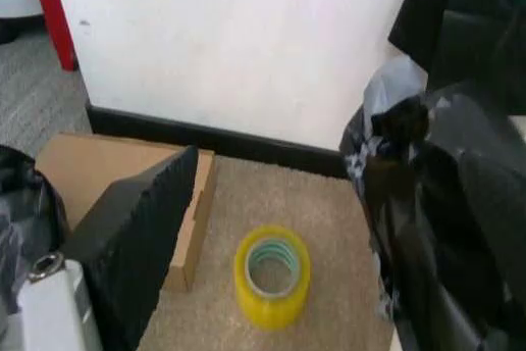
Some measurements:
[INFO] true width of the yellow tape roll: 11.8 centimetres
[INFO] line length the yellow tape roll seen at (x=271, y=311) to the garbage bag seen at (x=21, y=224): 34.0 centimetres
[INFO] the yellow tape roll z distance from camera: 49.7 centimetres
